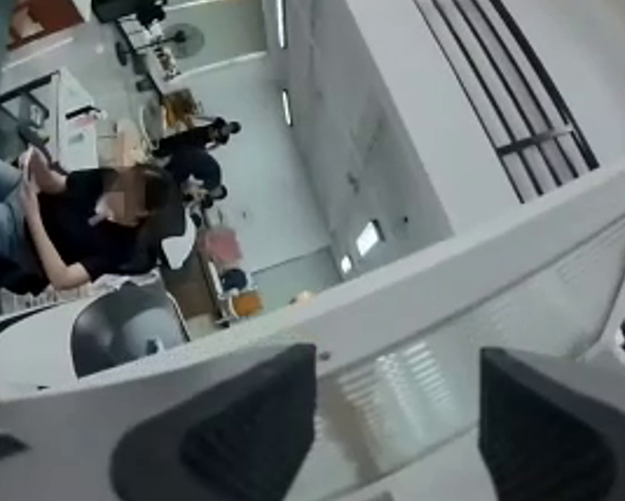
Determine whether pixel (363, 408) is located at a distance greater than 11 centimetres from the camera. Yes
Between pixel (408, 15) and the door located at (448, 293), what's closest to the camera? The door located at (448, 293)
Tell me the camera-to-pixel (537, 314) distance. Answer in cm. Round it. Roughly 24 centimetres
